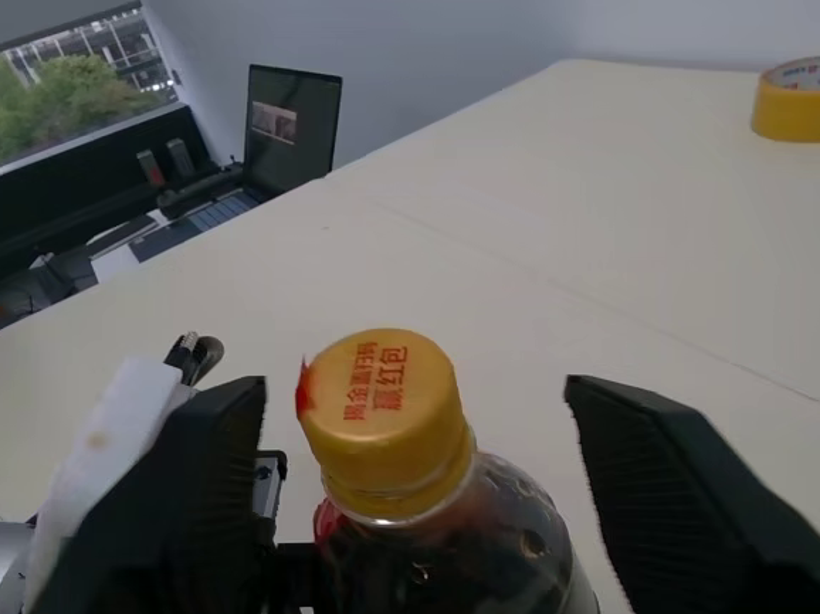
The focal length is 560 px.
If the camera fired its flash, would the yellow tape roll at pixel (786, 107) catch more of that light than the bottle at pixel (453, 573)?

No.

The gripper is over the yellow tape roll at pixel (786, 107) and must go to the yellow cap at pixel (380, 411). Which way across the image should it move, right or left?

Left.

Would the bottle at pixel (453, 573) have to move leftward in the image to sit directly above or below the yellow tape roll at pixel (786, 107)?

No.

With y measured downward from the top of the image, whose center has the higher y number, the yellow tape roll at pixel (786, 107) or the bottle at pixel (453, 573)?

The bottle.

